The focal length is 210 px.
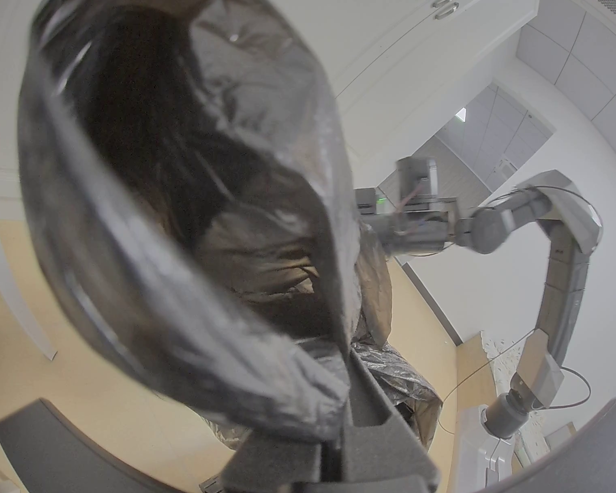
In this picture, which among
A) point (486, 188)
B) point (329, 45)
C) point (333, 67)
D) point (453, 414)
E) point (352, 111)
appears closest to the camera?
point (329, 45)

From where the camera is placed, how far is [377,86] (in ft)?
1.685

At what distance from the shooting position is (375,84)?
1.653 ft

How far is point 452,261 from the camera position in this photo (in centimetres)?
188.3

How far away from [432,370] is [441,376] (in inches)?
4.97

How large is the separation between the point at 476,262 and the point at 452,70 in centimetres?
187.7

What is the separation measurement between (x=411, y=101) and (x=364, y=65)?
320mm

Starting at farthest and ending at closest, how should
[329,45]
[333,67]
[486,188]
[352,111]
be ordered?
[486,188] → [352,111] → [333,67] → [329,45]

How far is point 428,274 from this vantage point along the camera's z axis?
2.029m

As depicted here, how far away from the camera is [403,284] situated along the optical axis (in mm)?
1936

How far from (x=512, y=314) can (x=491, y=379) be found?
94.5cm

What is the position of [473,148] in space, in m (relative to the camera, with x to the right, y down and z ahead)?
(3.978, -2.377, 3.820)

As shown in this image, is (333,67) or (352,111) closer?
(333,67)

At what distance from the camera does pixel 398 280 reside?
191.4 centimetres

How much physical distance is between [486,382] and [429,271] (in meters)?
1.240

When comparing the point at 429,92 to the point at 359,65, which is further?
the point at 429,92

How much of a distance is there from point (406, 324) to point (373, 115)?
1431 millimetres

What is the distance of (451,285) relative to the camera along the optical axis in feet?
6.151

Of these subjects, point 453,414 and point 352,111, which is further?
point 453,414

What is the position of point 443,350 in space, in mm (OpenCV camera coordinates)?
(1199, 961, 1543)

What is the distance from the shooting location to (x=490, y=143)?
3072 millimetres

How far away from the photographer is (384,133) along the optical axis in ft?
2.413

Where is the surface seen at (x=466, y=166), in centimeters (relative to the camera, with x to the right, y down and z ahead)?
(452.9, -230.8, 476.1)
